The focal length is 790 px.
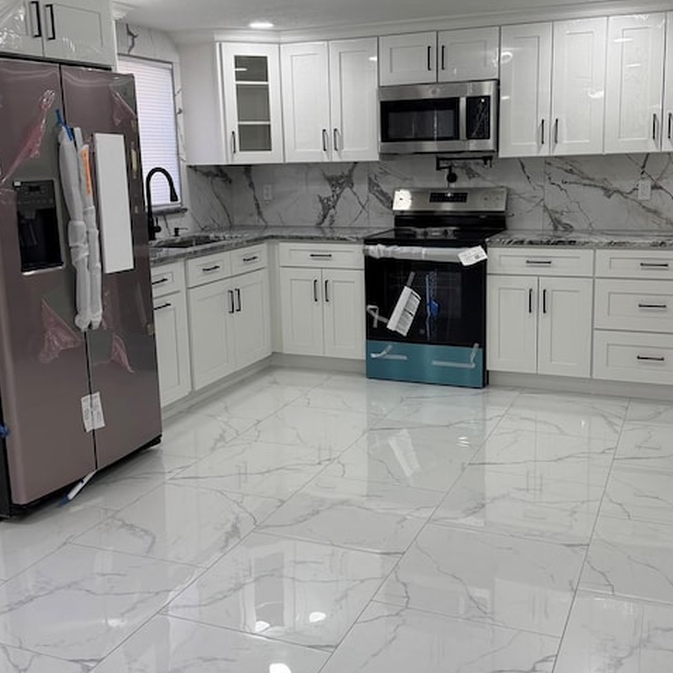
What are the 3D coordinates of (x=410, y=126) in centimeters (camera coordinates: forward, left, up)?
(491, -46, 132)

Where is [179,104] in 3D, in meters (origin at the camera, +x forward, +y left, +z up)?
(5.30, 1.05, 1.56)

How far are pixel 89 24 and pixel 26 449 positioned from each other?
185 centimetres

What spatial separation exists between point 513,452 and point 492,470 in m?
0.26

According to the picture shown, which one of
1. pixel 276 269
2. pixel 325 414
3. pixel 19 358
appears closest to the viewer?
pixel 19 358

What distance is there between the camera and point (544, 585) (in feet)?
8.64

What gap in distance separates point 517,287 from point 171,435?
2143mm

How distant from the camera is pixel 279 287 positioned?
208 inches

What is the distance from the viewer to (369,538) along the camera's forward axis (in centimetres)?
300

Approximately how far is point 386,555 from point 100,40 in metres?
2.54

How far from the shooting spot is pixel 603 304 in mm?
4442

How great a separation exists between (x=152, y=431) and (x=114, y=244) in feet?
3.16

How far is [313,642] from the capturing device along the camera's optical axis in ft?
7.81

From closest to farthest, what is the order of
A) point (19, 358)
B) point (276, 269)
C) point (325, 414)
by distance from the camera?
point (19, 358) → point (325, 414) → point (276, 269)

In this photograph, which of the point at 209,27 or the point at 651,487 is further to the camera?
the point at 209,27

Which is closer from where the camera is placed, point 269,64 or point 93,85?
point 93,85

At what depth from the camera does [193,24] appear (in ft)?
15.9

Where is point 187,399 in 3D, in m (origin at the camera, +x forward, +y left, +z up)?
(4.65, 0.86, -0.36)

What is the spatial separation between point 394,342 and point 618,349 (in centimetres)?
136

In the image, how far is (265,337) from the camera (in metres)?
5.28

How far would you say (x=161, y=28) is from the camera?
16.4 ft

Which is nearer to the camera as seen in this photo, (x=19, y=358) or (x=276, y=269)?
(x=19, y=358)

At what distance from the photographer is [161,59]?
5100 millimetres
